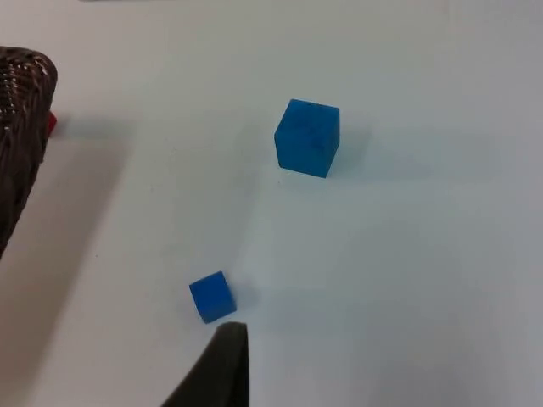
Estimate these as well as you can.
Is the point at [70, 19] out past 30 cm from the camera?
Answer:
Yes
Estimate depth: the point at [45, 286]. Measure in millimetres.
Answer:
Roughly 462 mm
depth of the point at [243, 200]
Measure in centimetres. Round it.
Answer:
Roughly 49 cm
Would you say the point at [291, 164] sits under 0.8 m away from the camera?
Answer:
Yes
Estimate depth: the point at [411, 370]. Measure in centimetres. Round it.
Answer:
Roughly 39 cm
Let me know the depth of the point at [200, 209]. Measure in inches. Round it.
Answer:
Roughly 19 in
